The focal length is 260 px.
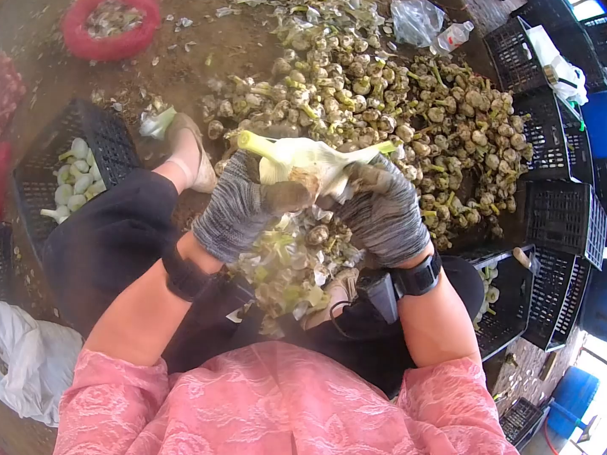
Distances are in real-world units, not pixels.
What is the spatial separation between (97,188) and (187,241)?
0.457 m

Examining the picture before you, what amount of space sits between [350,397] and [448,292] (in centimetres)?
15.7

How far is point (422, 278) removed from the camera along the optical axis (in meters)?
0.244

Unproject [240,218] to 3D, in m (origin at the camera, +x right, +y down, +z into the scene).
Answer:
(-0.053, -0.008, 0.214)

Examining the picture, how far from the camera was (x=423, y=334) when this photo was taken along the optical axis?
0.265m

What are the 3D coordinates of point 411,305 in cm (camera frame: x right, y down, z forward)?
(12.1, 8.4, 26.2)

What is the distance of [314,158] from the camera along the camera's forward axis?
0.214 metres

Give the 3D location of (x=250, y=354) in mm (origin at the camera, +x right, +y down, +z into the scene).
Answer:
(-62, 153, 285)

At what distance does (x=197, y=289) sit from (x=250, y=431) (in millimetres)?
141

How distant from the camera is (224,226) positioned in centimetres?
21.6

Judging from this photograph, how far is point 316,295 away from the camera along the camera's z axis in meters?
0.556

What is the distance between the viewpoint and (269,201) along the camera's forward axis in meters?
0.201

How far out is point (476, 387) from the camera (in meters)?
0.201

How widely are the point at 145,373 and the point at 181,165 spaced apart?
39.0 cm

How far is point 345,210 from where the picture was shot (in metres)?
0.262

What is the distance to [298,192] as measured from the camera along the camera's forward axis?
0.193m
